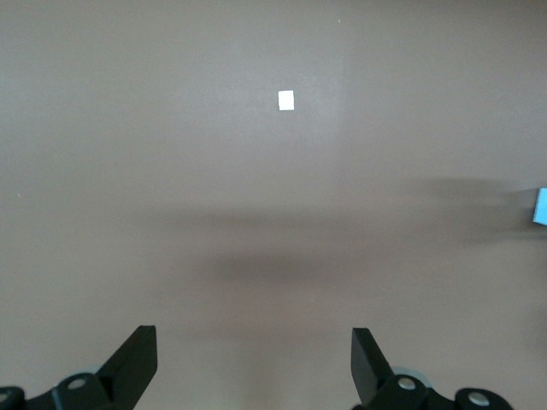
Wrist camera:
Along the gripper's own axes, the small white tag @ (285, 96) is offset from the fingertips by 1 inch to the right, 8 inches up and 15 inches forward.
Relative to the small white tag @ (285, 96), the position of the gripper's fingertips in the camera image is lower.
